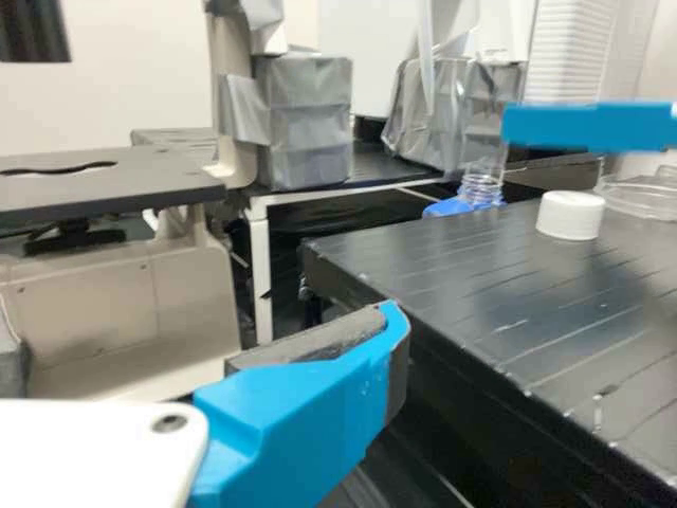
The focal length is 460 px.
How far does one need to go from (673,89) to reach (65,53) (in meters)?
0.780

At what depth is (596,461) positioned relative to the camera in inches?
5.73

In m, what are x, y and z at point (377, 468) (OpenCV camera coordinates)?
(0.024, 0.135, 0.292)

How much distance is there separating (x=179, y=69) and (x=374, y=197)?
474 mm

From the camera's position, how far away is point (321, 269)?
0.286m

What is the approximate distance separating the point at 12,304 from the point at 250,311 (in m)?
0.199

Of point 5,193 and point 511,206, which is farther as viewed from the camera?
point 511,206

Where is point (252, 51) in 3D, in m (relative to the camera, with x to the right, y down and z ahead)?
(-0.068, -0.160, 0.366)

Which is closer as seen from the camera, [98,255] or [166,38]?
[98,255]

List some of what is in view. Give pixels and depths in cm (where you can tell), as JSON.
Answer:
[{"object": "white round cap", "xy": [570, 214], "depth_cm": 31.1}, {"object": "clear bottle", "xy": [482, 180]}]

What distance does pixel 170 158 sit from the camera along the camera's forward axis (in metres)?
0.411

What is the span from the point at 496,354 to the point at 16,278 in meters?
0.315

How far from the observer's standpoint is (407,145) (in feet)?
1.799

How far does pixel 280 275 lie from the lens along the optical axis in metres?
0.613

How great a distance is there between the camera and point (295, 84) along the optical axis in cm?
38.8

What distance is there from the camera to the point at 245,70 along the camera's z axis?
37.7 centimetres

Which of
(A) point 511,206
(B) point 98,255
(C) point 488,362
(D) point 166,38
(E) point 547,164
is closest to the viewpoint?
(C) point 488,362

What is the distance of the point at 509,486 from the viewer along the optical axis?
18.5 centimetres
